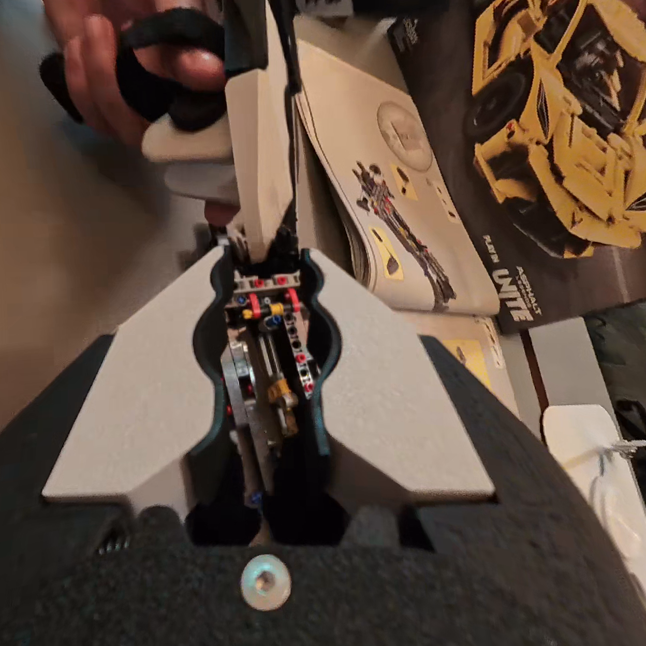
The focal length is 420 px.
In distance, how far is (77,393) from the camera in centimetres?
7.6

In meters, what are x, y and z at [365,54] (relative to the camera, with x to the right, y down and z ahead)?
(0.044, -0.299, 0.449)

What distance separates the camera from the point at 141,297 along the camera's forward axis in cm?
21.6

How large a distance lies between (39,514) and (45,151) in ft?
0.711

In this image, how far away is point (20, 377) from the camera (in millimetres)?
171

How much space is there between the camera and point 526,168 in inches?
16.18

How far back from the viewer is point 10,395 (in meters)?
0.167

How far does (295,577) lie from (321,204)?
1.015 feet

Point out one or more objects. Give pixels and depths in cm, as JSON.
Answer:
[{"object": "partly built lego chassis", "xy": [271, 342], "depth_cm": 25.4}, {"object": "instruction booklet", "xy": [395, 202], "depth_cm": 38.5}]

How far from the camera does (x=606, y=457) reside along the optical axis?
496 mm

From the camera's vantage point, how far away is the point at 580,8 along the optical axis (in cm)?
36.5

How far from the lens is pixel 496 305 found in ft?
1.394

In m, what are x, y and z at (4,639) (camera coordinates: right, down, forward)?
(-0.035, 0.034, 0.044)

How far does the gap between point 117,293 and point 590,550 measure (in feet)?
0.691
